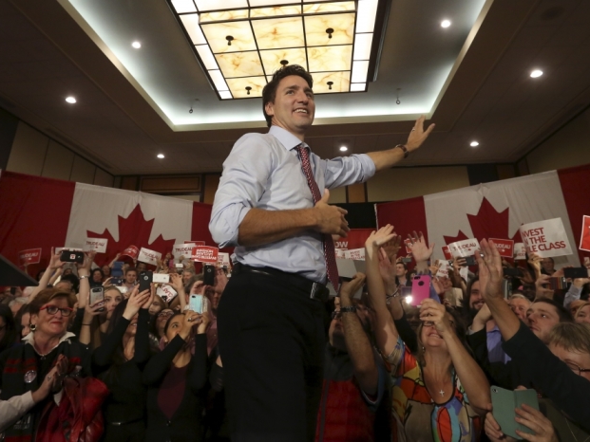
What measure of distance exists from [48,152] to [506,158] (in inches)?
334

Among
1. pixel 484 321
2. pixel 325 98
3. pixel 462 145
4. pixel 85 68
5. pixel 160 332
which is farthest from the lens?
pixel 462 145

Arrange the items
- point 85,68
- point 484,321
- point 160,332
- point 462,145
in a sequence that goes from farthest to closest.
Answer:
point 462,145, point 85,68, point 160,332, point 484,321

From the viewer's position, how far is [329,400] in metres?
1.76

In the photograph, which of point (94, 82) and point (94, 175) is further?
point (94, 175)

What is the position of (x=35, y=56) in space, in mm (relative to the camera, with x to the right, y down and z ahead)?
(-3063, -1949, 4638)

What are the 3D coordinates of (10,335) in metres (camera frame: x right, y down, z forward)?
(-1.61, 0.65, 2.23)

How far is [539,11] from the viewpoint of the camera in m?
3.78

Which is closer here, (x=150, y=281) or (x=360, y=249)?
(x=150, y=281)

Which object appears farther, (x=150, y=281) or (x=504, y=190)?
(x=504, y=190)

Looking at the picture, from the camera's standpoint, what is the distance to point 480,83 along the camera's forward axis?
4.96 m

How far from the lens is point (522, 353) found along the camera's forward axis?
1.11m

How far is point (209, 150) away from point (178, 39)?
254 centimetres

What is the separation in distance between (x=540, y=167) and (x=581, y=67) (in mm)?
2384

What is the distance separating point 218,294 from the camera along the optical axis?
9.39 feet

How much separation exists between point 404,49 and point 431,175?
11.6ft

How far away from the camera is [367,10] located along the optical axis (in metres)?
4.06

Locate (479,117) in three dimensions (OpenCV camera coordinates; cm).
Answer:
(286, -161, 584)

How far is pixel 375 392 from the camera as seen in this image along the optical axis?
1641 millimetres

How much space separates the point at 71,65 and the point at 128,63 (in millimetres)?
688

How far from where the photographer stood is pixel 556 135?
6.33m

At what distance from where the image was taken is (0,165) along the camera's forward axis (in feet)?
18.8

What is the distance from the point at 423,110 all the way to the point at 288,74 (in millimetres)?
5507
